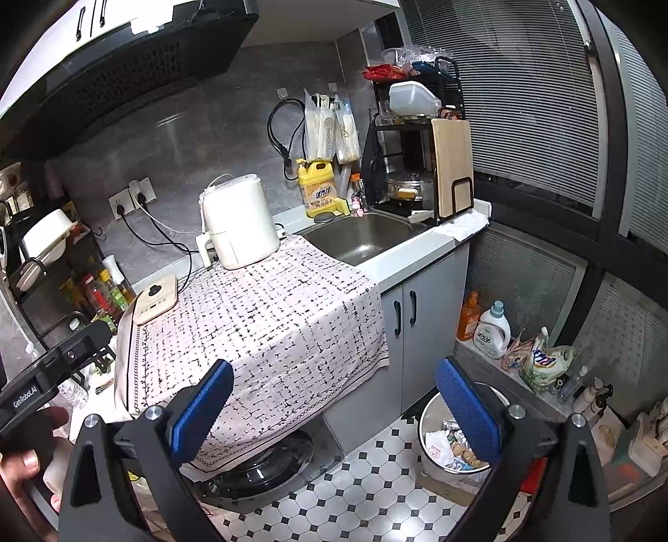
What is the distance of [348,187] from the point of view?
1073 mm

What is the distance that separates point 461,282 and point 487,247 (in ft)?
0.66

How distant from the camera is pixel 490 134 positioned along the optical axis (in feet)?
2.15

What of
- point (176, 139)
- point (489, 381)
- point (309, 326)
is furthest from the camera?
point (489, 381)

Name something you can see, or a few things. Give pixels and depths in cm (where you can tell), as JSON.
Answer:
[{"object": "dish rack", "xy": [418, 146], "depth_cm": 93.8}, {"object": "steel sink", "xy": [368, 238], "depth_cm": 100.8}, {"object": "tiled floor", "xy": [376, 484], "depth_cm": 91.1}, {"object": "range hood", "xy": [125, 71]}]

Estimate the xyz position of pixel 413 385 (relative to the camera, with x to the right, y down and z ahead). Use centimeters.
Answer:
(34.5, 43.5, 101.9)

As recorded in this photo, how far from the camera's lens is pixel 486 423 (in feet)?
0.21

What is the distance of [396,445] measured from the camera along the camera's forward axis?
3.484ft

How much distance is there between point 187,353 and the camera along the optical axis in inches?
19.73

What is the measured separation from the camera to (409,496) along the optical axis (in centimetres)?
82.3

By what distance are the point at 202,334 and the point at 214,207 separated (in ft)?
1.17

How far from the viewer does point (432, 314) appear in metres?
0.82

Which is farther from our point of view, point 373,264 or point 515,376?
point 515,376

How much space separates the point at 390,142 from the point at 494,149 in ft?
1.40

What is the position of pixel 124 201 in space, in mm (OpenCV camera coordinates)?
(-736, -296, 639)

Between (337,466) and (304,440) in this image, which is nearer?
(304,440)

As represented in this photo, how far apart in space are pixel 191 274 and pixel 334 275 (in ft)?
1.83

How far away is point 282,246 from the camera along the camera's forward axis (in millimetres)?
832
